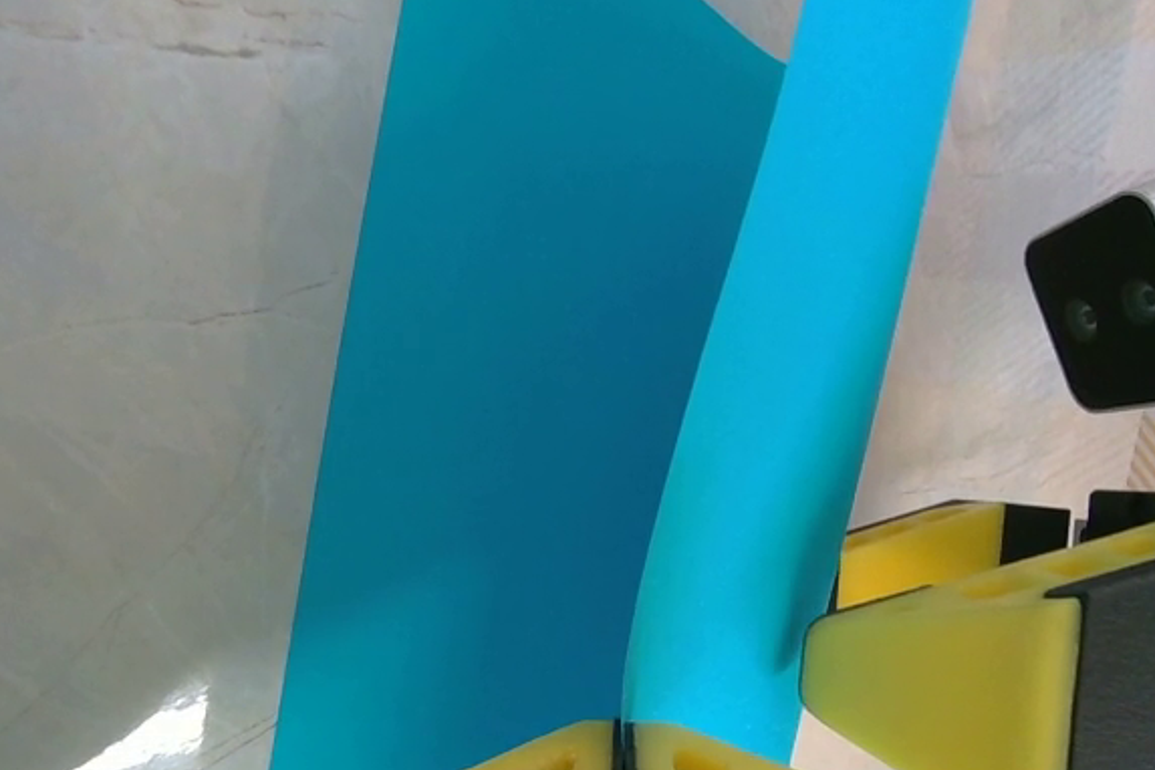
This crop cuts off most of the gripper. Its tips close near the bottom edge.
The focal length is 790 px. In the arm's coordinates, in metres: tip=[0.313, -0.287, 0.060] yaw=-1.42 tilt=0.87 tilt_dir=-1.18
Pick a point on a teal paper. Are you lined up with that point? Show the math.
Teal paper: at (764, 470)
Where the gripper would land, going straight down: (418, 653)
Error right in the picture ≈ 0.032 m
Error up in the picture ≈ 0.027 m
Picture right, in the arm's axes = (cos(yaw), sin(yaw)) = (cos(-1.42), sin(-1.42)) = (0.150, -0.989)
Picture up, in the arm's axes = (-sin(yaw), cos(yaw)) = (0.989, 0.150)
Move = error right * picture right + error up * picture up = 0.032 * (0.150, -0.989) + 0.027 * (0.989, 0.150) = (0.032, -0.028) m
New position = tip + move = (0.313, -0.287) + (0.032, -0.028) = (0.345, -0.315) m
Distance to move = sqrt(0.032^2 + (-0.028)^2) = 0.043 m
Lined up (within 0.02 m)? 0.043 >= 0.02, so no
